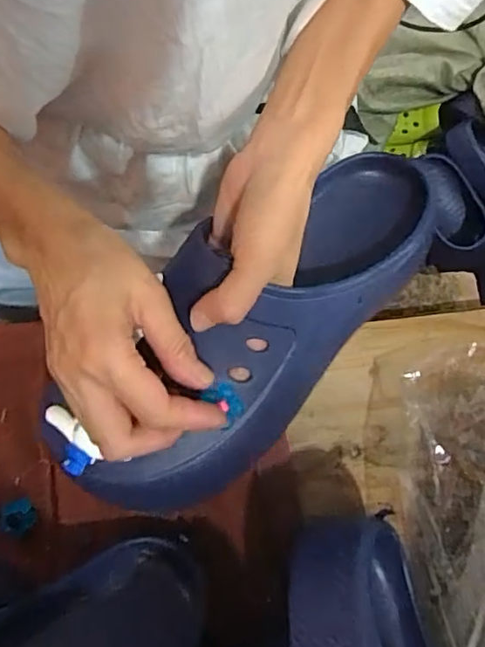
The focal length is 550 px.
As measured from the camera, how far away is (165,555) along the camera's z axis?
15.54 inches

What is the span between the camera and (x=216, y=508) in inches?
16.45

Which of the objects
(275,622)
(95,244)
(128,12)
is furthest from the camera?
(275,622)

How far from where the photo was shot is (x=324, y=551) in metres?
0.313

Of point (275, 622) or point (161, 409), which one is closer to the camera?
point (161, 409)

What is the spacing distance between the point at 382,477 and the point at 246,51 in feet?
1.009

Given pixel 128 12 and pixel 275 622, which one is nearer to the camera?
pixel 128 12

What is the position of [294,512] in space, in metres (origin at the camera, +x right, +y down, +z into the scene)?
(0.035, 0.125, 0.418)

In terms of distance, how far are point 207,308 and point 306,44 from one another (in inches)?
6.80

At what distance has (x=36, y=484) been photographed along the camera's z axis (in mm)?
421

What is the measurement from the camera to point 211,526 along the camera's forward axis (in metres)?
0.418

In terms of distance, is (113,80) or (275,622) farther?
(275,622)

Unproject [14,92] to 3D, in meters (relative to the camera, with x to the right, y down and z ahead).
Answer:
(-0.131, -0.132, 0.290)

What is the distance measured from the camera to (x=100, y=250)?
27.8 centimetres

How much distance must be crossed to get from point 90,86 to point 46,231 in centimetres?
11.5

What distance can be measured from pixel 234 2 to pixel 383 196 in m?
0.200

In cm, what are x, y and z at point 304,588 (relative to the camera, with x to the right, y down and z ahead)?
(3.0, 12.6, 30.6)

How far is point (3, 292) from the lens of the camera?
532 millimetres

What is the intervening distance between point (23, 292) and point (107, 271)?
0.300m

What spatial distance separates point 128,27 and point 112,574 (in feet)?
1.059

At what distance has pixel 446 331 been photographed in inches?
16.66

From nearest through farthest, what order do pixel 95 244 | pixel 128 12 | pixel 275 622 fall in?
pixel 128 12 → pixel 95 244 → pixel 275 622

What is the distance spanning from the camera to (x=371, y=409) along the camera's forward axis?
0.422 m
